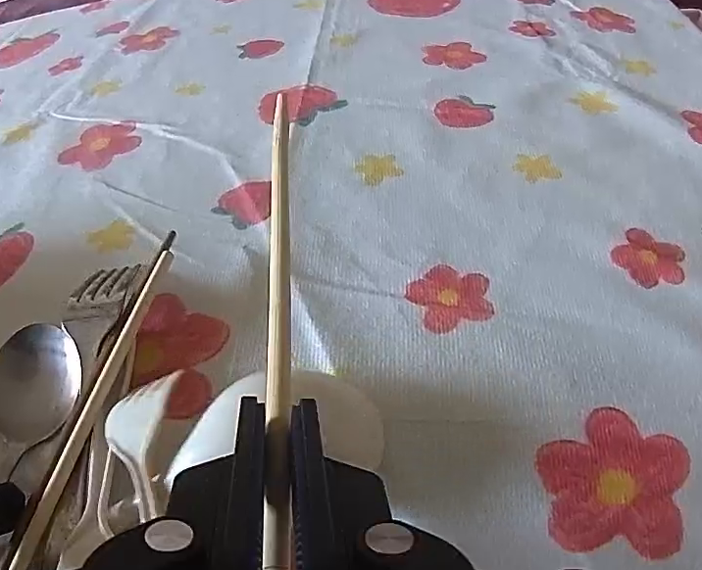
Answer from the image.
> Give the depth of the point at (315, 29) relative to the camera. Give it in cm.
43.9
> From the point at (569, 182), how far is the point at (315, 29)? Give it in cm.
25.3
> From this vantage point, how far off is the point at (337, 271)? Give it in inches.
10.0
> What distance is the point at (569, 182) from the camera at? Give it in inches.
11.2
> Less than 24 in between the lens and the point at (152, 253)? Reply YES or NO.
YES
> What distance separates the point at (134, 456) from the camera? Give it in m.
0.169
